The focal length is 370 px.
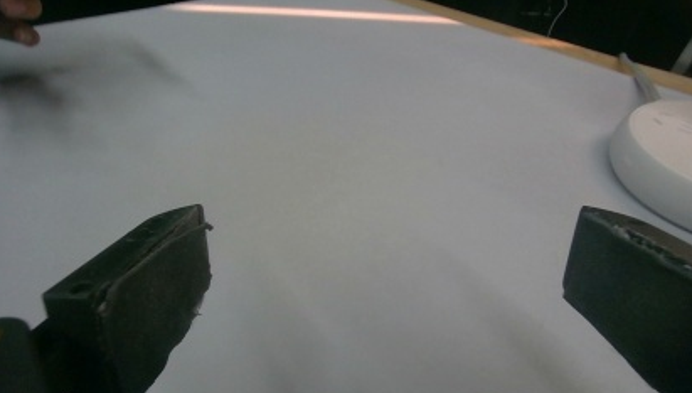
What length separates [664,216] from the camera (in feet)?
0.673

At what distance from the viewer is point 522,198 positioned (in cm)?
22.3

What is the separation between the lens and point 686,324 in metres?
0.062

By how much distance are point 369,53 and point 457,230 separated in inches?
9.72

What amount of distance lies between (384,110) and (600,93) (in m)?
0.194

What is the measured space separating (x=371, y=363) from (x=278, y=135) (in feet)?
0.579

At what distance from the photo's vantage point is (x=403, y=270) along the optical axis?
0.185m

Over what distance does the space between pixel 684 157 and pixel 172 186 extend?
30.1 cm

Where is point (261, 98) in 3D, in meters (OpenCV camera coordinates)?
(-0.072, -0.083, 0.312)

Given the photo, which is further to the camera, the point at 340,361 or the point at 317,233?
the point at 317,233

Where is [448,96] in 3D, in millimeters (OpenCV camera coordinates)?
(88, -85, 314)

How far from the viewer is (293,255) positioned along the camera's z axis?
192mm

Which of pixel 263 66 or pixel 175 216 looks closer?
pixel 175 216

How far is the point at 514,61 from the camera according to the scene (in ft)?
1.206

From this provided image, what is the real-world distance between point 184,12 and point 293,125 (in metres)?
0.314

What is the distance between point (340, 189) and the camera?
22.8 cm

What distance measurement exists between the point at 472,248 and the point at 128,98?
30.2cm

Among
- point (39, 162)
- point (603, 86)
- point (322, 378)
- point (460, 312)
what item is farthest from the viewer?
point (603, 86)

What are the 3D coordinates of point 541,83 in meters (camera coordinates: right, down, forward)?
(0.179, -0.103, 0.333)

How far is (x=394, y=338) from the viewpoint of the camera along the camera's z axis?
0.522 ft

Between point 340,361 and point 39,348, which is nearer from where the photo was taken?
point 39,348

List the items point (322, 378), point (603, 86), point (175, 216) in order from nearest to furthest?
1. point (175, 216)
2. point (322, 378)
3. point (603, 86)

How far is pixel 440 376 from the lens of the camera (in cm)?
14.7
